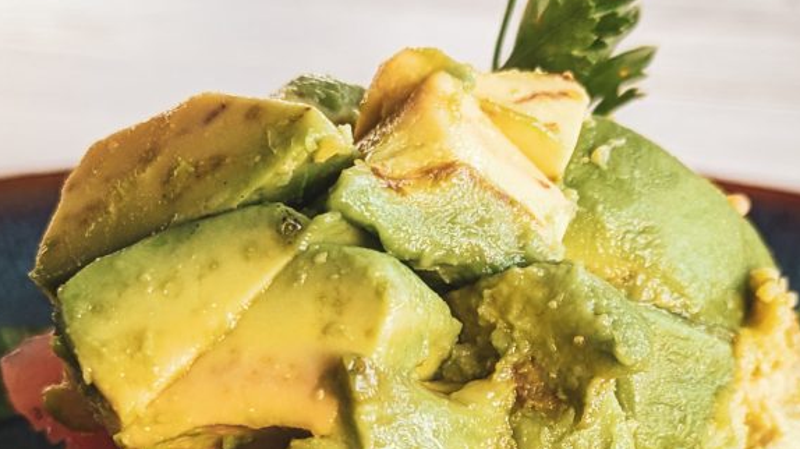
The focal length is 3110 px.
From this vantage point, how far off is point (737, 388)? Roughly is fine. Point (737, 388) sits 29 centimeters from the camera.
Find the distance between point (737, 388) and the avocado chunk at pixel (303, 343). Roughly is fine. Measured in 3D, the distance from point (737, 388) to the avocado chunk at pixel (303, 343) is 5 centimeters.
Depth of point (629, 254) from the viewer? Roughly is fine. Measured from the camera, point (629, 254) is 28 centimeters away.
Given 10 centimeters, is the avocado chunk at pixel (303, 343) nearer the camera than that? no
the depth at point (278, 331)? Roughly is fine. Point (278, 331) is at a depth of 26 centimeters.
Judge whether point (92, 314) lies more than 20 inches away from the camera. no
